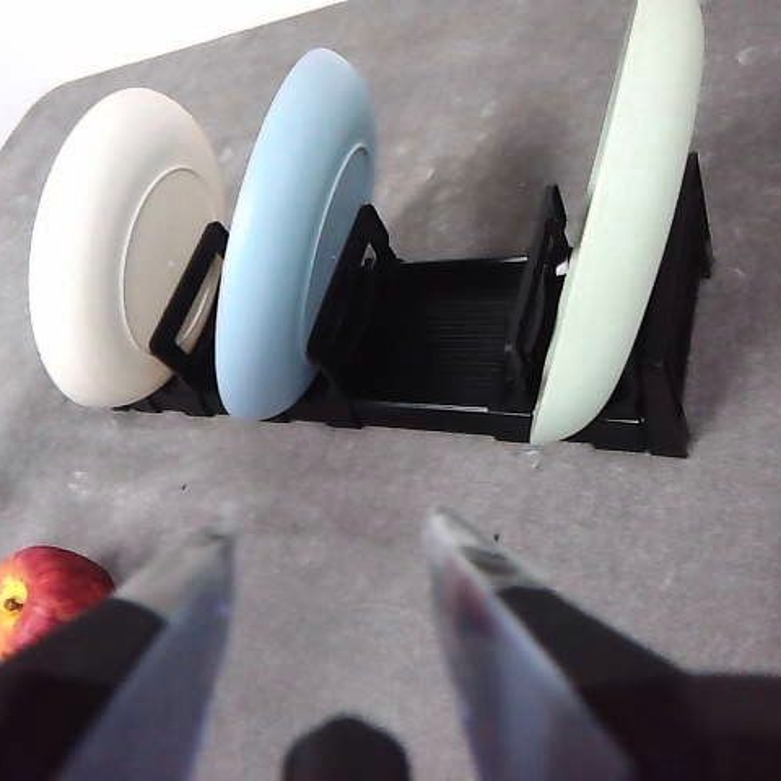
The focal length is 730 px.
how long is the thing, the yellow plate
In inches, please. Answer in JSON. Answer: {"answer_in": 7.4}
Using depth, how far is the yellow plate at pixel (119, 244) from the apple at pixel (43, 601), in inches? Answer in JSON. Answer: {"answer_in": 8.0}
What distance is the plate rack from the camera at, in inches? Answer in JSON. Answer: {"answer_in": 17.2}
